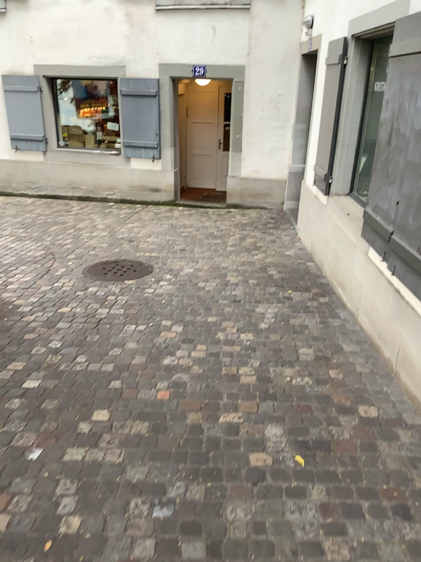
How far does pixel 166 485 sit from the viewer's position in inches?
79.5

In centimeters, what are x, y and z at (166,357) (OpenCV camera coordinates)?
(-29, 55, 310)

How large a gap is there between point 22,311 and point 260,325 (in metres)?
1.97

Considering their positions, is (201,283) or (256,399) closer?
(256,399)

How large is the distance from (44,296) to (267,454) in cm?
272

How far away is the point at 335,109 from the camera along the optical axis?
4699mm

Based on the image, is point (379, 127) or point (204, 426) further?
point (379, 127)

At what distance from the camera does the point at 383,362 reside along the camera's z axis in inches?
119

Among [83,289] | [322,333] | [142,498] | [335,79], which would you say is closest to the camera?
[142,498]

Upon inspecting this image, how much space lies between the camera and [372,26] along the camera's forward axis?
137 inches

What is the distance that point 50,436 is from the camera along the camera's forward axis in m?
2.33

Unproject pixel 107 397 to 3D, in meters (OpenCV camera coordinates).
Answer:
(-0.58, 0.70, 2.66)

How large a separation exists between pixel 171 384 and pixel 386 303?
1.48 m

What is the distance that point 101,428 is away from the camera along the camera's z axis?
2.39 metres

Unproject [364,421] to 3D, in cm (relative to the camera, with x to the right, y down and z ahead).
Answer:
(80, 76, 241)

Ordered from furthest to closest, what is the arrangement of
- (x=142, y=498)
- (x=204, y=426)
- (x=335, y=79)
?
(x=335, y=79) → (x=204, y=426) → (x=142, y=498)

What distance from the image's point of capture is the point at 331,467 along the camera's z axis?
6.86 ft

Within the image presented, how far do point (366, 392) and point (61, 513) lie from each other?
5.61 feet

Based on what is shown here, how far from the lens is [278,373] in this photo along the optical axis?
2889 millimetres

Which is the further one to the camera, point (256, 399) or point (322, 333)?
point (322, 333)

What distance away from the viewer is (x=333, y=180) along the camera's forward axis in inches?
186

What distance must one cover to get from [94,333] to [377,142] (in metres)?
2.39

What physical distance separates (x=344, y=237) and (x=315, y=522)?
265 cm
